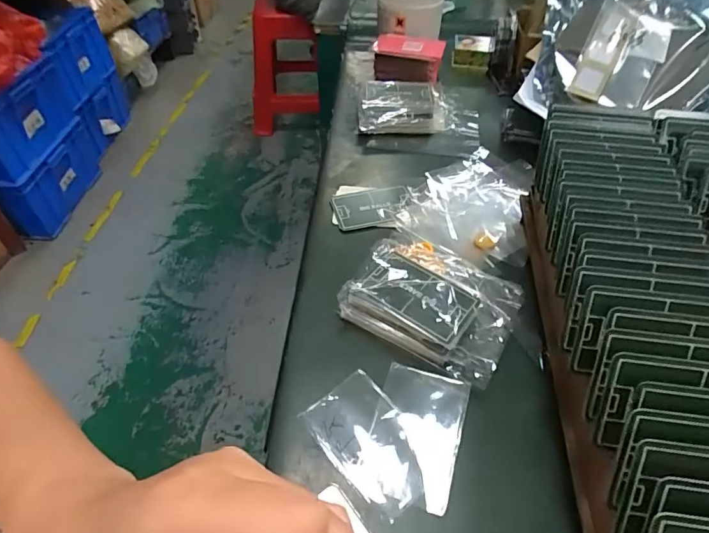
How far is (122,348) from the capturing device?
48.99 inches

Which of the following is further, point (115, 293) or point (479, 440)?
point (115, 293)

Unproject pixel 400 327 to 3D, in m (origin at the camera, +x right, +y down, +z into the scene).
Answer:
(0.034, 0.045, 0.339)

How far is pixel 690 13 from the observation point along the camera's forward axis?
543mm

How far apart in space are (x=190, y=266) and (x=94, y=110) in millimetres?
890

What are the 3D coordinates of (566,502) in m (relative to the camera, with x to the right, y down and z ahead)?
(0.126, 0.139, 0.271)

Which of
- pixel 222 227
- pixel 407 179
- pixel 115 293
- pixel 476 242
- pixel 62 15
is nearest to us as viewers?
pixel 476 242

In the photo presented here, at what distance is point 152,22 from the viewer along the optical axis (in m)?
2.231

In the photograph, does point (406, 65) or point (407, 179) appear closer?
point (407, 179)

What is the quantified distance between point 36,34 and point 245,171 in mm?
769

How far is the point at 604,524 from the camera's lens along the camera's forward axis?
24.5 centimetres

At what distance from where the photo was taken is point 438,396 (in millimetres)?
318

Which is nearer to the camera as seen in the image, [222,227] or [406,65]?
[406,65]

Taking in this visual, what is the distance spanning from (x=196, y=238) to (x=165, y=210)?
22.8 cm

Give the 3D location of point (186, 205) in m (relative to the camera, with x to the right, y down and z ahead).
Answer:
(-0.619, -0.224, 1.643)

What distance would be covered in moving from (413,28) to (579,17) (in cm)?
21.7

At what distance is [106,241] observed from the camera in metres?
1.485

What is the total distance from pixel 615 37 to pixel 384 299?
428 millimetres

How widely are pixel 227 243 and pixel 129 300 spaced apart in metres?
0.348

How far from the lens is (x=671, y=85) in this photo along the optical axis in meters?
0.500

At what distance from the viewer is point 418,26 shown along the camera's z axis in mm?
643

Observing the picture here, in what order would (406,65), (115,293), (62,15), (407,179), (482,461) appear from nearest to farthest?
(482,461) → (407,179) → (406,65) → (115,293) → (62,15)

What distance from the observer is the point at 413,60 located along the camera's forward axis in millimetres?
607
